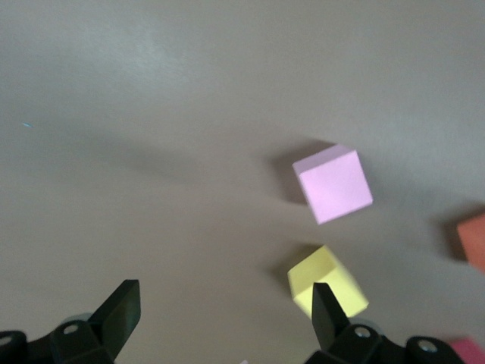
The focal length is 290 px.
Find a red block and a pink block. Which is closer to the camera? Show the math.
Red block: at (470, 229), depth ≈ 35.6 cm
Pink block: at (334, 185), depth ≈ 30.0 cm
Depths: 30.0 < 35.6
Answer: pink block
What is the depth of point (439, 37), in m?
0.32
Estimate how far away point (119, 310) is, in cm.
12.6
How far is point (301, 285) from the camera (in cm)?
34.6
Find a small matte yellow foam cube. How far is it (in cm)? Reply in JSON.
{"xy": [322, 267], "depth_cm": 34.7}
